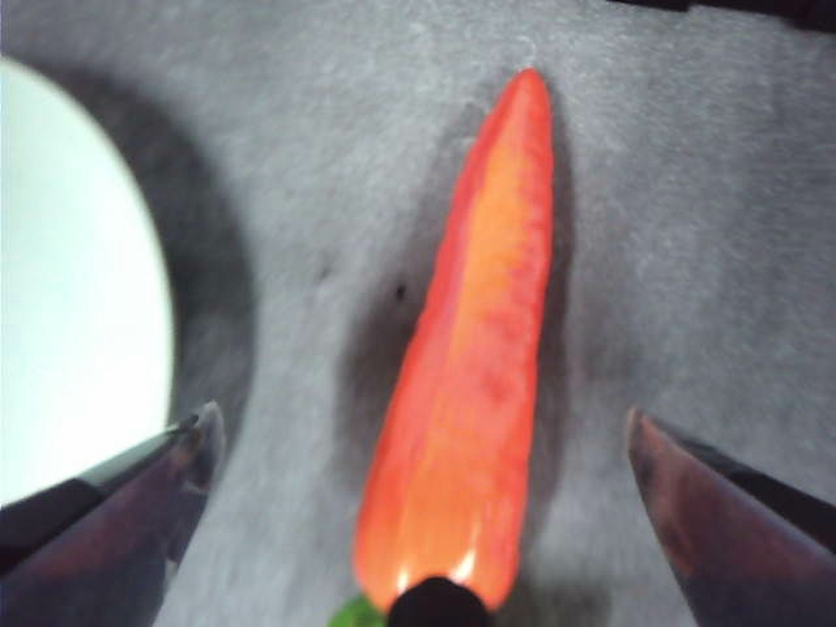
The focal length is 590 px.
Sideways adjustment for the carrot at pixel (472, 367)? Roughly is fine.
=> Right by 1cm
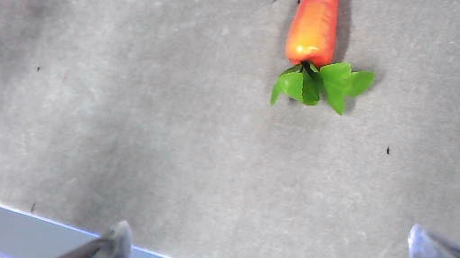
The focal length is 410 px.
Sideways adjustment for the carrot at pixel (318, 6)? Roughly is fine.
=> Right by 4cm
